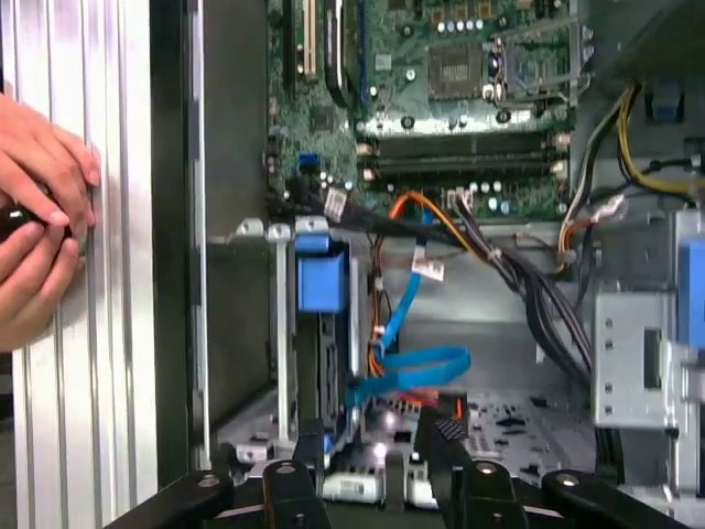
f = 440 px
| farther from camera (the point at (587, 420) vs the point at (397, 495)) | The point at (587, 420). |
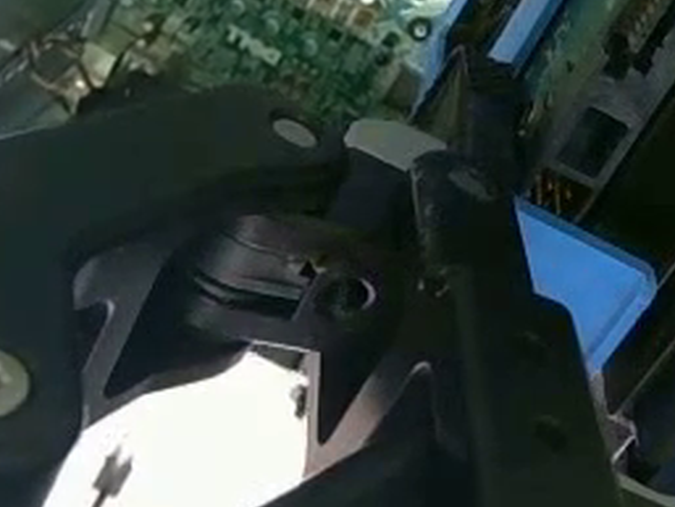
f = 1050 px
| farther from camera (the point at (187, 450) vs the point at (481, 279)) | The point at (187, 450). |
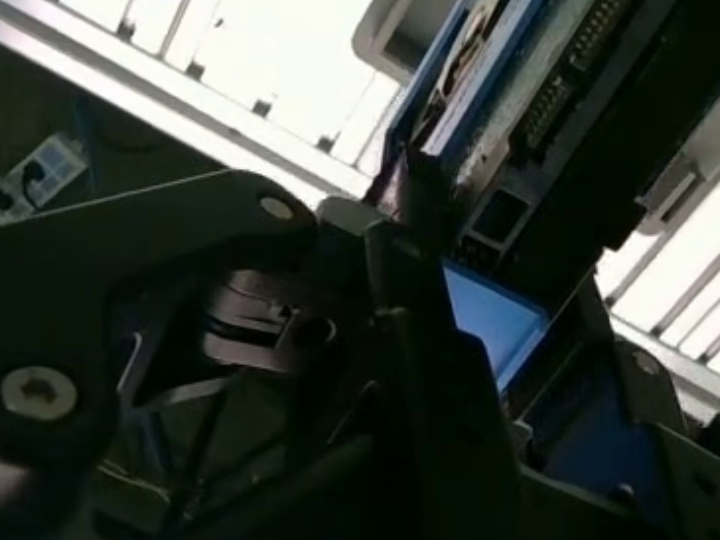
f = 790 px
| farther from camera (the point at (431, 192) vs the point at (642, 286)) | The point at (642, 286). |
